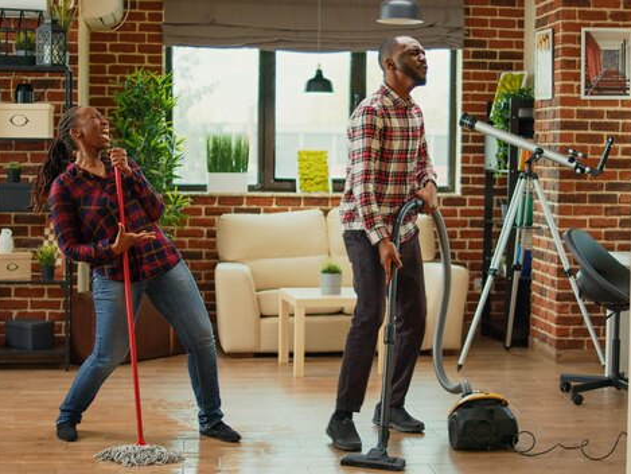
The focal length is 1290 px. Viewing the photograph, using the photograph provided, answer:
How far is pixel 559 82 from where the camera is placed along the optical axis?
7.96 m

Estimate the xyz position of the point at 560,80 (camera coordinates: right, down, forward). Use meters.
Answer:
(1.51, -0.97, 7.94)

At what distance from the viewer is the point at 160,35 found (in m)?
8.92

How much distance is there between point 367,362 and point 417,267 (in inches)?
19.1

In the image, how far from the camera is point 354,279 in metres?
5.62

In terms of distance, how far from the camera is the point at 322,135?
9.30 m

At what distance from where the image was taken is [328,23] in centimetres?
899

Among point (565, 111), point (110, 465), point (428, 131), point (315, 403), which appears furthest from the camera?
point (428, 131)

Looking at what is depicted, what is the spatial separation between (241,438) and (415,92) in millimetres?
4113

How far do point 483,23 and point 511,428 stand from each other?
4.33 meters

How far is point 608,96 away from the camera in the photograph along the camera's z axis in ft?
26.1

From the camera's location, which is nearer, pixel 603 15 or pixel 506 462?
pixel 506 462

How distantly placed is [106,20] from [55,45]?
33.2 inches

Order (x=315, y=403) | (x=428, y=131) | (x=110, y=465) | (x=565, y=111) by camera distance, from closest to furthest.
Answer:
1. (x=110, y=465)
2. (x=315, y=403)
3. (x=565, y=111)
4. (x=428, y=131)

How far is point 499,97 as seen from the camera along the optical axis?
8628mm

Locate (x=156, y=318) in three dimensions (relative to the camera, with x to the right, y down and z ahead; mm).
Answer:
(-991, 508, 8066)

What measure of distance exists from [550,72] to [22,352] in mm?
3654

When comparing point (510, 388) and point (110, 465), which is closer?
point (110, 465)

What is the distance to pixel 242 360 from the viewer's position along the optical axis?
26.4 ft

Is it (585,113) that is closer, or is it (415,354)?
(415,354)

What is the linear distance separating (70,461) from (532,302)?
3978 mm

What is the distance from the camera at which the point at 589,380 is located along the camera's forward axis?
693cm

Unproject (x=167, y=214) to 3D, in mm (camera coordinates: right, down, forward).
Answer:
(-954, -143, 8323)
